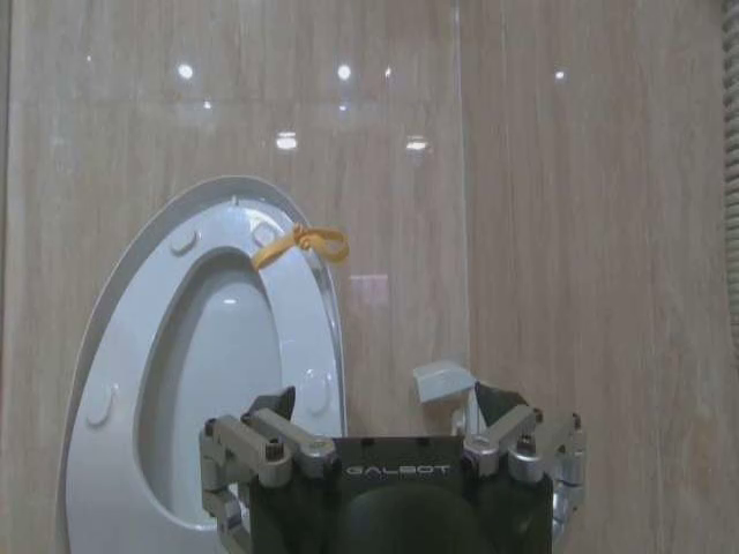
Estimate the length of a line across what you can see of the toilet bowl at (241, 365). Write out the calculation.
Actual size ≈ 40.6 cm
Edge pixels: (77, 365), (342, 365)
Size in the image = 342 − 77 = 265 px
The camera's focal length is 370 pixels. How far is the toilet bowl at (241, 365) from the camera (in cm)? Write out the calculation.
Depth = focal length × actual size ÷ size in the image = 370 × 40.6 ÷ 265 = 56.7 cm
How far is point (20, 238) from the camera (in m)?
0.86
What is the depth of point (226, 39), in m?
0.93
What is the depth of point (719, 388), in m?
0.30
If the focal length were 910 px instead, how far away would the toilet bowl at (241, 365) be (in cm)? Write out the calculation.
Depth = focal length × actual size ÷ size in the image = 910 × 40.6 ÷ 265 = 139.4 cm
